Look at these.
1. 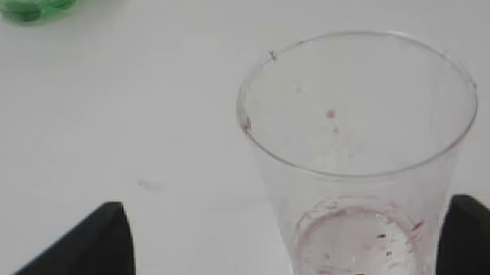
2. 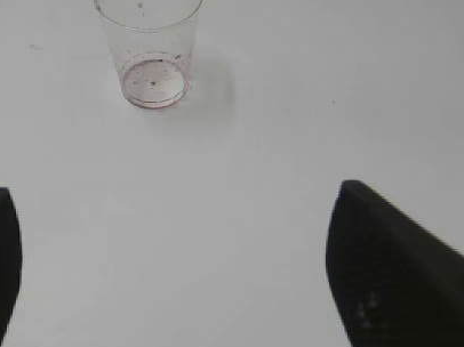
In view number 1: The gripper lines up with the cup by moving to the right.
